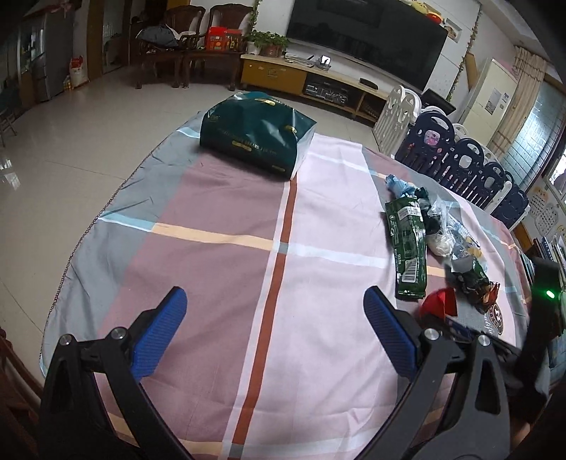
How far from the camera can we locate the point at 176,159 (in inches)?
10.99

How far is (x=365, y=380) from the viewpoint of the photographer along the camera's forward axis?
150mm

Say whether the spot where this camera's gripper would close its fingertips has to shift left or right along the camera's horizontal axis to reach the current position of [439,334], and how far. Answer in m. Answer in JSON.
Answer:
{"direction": "right", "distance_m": 0.066}

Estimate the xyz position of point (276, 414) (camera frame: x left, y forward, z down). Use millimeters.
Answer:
(-2, 123, 146)

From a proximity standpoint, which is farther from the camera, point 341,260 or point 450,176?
point 450,176

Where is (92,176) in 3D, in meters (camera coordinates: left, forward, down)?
(1.057, 0.912, -0.298)

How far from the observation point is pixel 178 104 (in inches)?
60.84

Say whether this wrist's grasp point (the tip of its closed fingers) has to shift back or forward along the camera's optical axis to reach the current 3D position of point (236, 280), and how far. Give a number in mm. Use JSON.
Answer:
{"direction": "forward", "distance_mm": 63}

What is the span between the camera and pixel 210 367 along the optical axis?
0.139 metres

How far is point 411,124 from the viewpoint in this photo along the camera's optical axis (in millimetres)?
1104

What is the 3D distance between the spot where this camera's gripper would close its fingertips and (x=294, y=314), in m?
0.071

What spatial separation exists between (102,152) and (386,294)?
1621mm

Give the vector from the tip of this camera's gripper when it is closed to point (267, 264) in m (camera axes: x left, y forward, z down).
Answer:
(0.007, 0.079, 0.001)

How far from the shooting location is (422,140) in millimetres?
1127

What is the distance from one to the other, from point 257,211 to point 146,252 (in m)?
0.131

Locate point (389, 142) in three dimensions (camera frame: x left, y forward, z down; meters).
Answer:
(-0.884, 1.413, -0.652)

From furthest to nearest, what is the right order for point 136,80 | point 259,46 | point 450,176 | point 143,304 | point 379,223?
point 136,80 → point 259,46 → point 450,176 → point 379,223 → point 143,304

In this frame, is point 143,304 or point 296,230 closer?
point 143,304

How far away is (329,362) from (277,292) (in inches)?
3.22

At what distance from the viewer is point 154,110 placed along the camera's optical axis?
56.97 inches

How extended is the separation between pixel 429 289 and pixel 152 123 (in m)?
1.783

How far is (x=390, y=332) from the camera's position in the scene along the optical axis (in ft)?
0.253

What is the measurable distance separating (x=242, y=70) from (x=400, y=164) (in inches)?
77.15

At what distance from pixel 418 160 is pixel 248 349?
161.4 centimetres

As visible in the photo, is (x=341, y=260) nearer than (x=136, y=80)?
Yes

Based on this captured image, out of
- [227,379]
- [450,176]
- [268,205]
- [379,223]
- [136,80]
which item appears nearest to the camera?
[227,379]

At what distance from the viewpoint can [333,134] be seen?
1.572 meters
